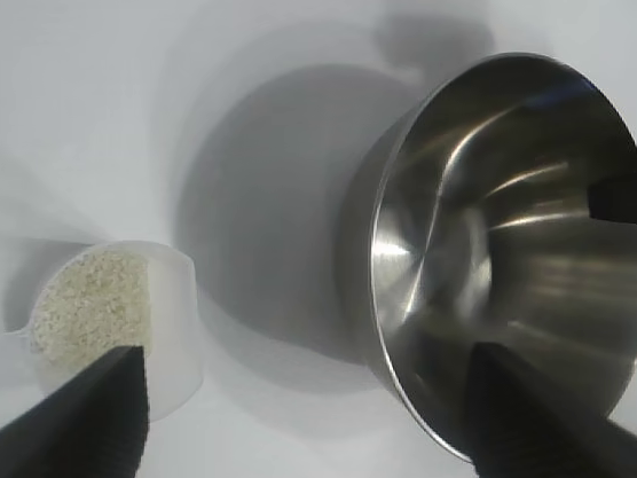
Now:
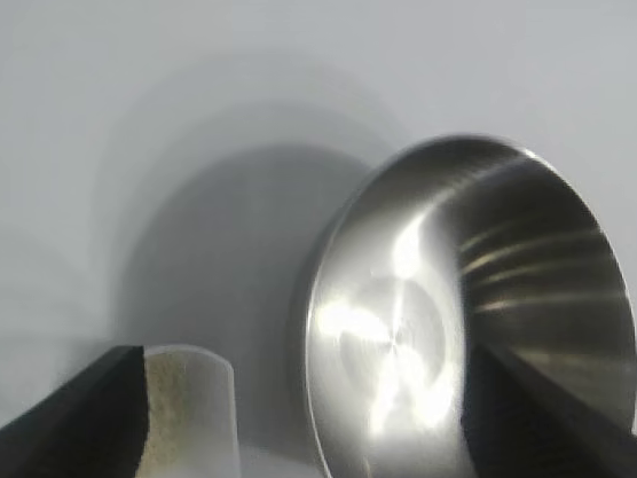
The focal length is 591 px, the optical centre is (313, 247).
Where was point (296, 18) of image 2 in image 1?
out of view
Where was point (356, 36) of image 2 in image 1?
out of view
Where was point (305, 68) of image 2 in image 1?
out of view
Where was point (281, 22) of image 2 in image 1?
out of view
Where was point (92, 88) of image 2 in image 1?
out of view
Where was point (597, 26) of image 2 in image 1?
out of view
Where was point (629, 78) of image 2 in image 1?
out of view
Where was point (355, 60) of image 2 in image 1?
out of view
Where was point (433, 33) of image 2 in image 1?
out of view
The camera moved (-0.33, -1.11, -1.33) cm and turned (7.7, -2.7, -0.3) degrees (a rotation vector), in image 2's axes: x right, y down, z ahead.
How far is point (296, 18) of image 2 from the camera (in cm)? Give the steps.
Match in image 1: out of view, so can't triangulate
Depth ~ 38.0 cm
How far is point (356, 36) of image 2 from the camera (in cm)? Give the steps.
Match in image 1: out of view, so can't triangulate
Depth ~ 39.9 cm
